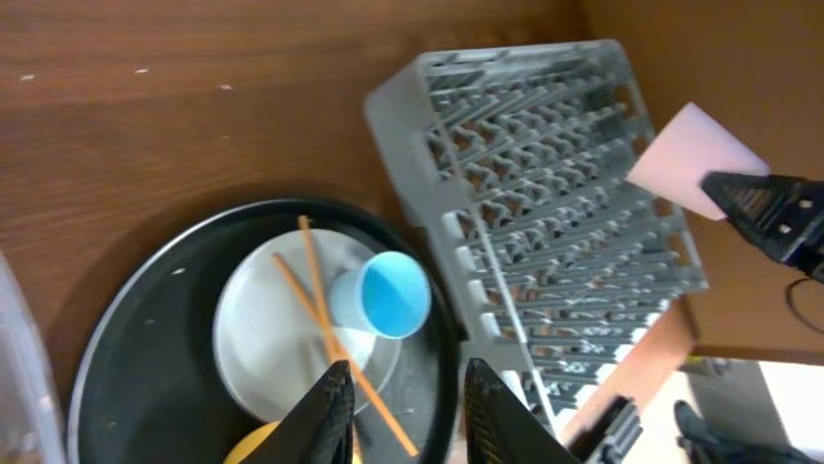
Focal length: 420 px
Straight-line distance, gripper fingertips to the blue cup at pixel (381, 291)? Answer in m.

0.317 m, roughly.

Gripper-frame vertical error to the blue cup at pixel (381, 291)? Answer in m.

It's 0.160 m down.

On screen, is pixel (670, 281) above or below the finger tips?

Pixel (670, 281) appears above the finger tips in the frame.

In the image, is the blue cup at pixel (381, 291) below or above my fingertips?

The blue cup at pixel (381, 291) appears above the fingertips in the image.

